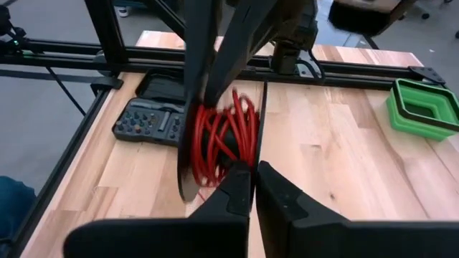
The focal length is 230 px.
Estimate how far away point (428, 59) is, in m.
2.168
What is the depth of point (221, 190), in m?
0.074
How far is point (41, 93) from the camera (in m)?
1.492
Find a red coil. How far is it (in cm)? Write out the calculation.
Location: (242, 122)
Edges: (193, 134), (256, 143)
Size in the image = sqrt((256 - 193)**2 + (143 - 134)**2) = 64 px
Actual size ~ 3.0 cm
Depth = focal length * actual size / size in the image = 230 * 3.0 / 64 = 10.8 cm
